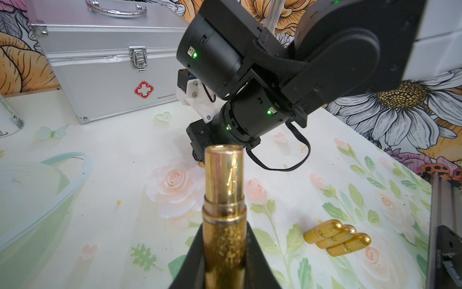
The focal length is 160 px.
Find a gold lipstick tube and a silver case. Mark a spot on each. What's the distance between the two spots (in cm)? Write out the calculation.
Gold lipstick tube: pixel (217, 244), depth ≈ 6.4 cm
Silver case: pixel (85, 40), depth ≈ 24.8 cm
Offset in the image plane ≈ 27.8 cm
Depth offset = 24.8 − 6.4 = 18.4 cm
Total distance = √(offset in the image plane² + depth offset²) = √(27.8² + 18.4²) = 33.3 cm
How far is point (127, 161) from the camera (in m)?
0.30
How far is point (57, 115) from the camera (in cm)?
32.4
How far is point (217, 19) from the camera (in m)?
0.13
